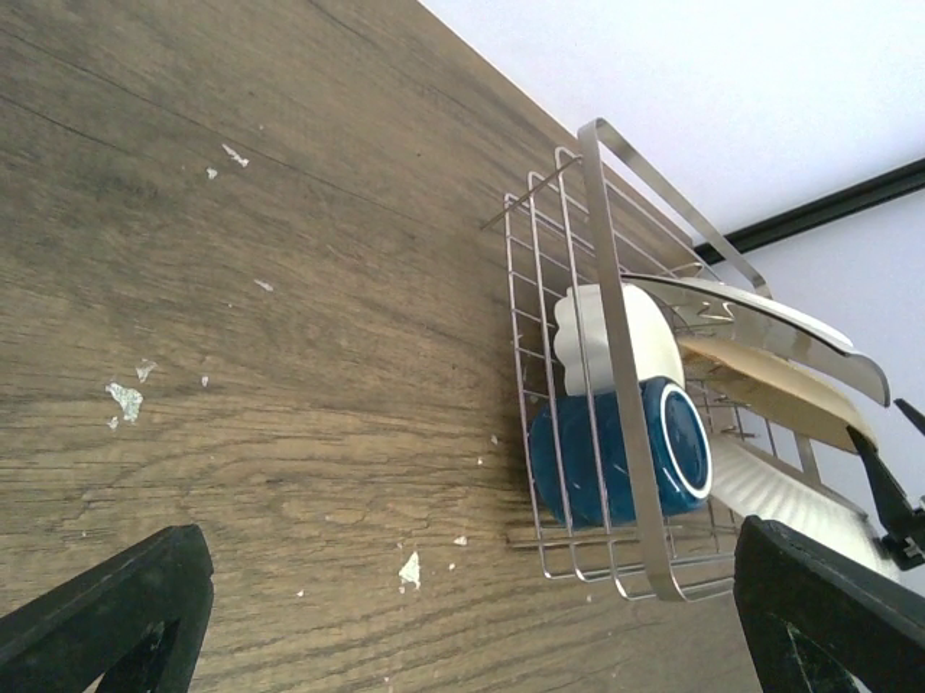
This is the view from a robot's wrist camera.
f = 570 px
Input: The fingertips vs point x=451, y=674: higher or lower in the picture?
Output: Higher.
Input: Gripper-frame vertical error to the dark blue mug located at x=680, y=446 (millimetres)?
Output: 119 mm down.
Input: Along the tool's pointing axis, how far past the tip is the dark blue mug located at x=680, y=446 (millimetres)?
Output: Roughly 206 mm.
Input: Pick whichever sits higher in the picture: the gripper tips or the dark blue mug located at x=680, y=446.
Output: The dark blue mug located at x=680, y=446.
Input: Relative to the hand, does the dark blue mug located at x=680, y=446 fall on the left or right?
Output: Right.
